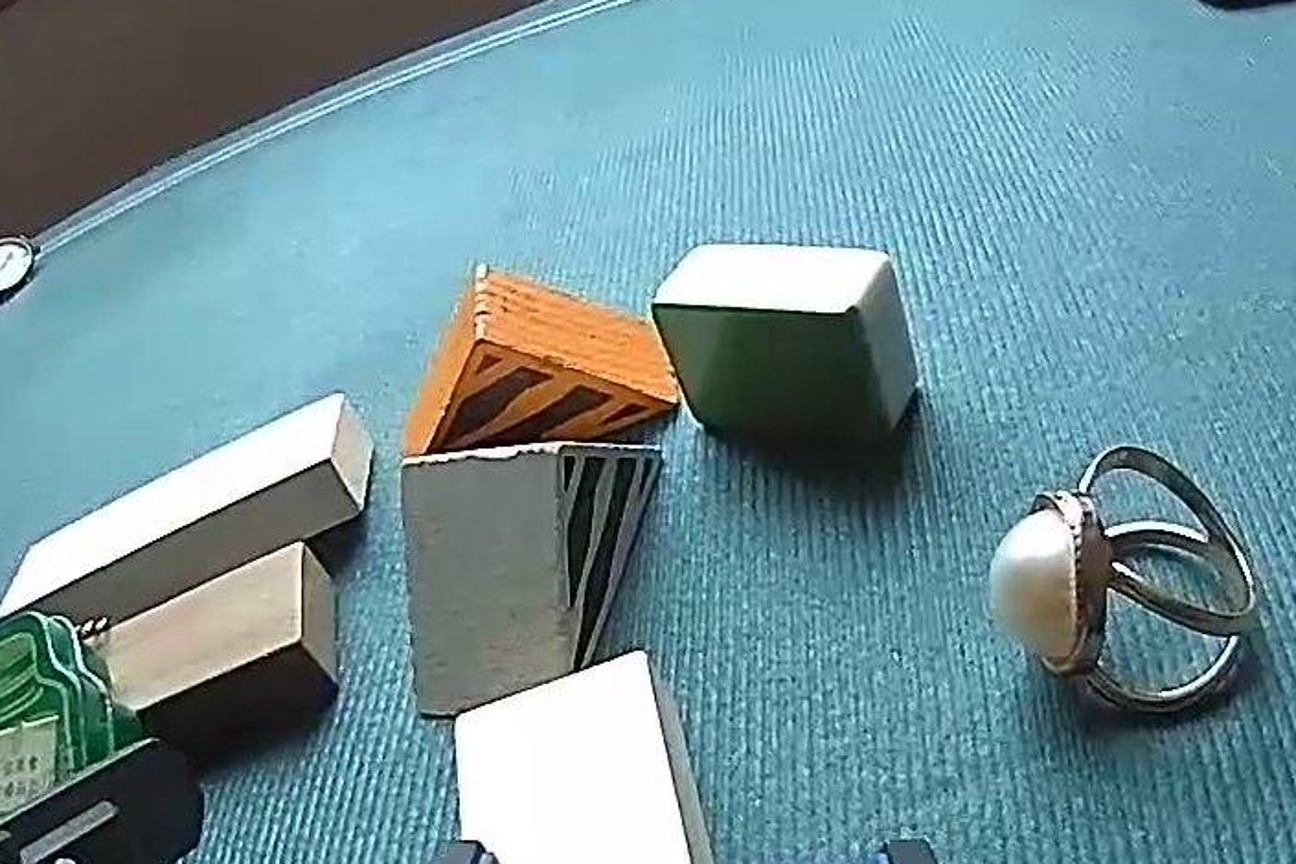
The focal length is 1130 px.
Trimming the picture from its left side, which would disappear sooner: the green-and-white block seen at [791, 341] or the brown wooden block seen at [219, 664]?
Answer: The brown wooden block
Camera's view: is leftward or rightward the way to push the brown wooden block seen at [219, 664] so it ends up touching the green-and-white block seen at [791, 341]?
Answer: Rightward
Sliding a ruler held flat across the picture from its bottom edge upward, which of the green-and-white block seen at [791, 341] or the brown wooden block seen at [219, 664] does the ruler reach first?
Answer: The brown wooden block
Which of the green-and-white block seen at [791, 341] or the brown wooden block seen at [219, 664] would a wiper moving downward from the image's top border reach sooner?
Answer: The green-and-white block
